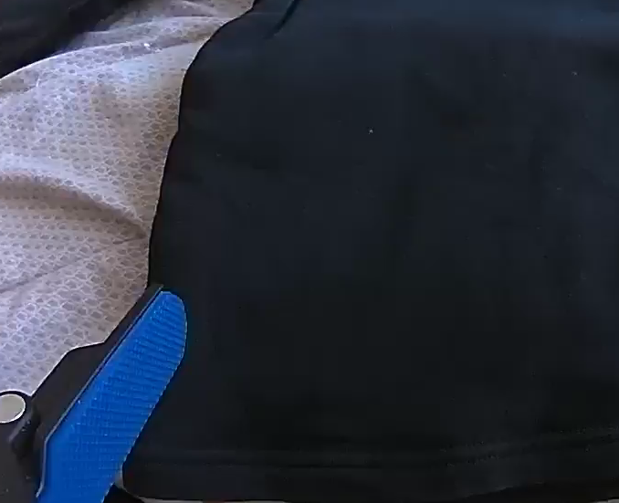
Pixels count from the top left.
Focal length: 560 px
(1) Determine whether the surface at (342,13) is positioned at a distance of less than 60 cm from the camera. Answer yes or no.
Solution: Yes
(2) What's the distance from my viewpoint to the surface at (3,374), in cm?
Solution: Roughly 18.9 cm.
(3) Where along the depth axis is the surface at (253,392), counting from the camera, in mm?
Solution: It's 185 mm away.
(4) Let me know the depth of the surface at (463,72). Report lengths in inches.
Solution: The surface at (463,72) sits about 8.4 in away.
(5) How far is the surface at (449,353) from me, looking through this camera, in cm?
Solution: About 17.9 cm.
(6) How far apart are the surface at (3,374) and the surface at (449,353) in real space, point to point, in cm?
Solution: Best guess: 16.3 cm.
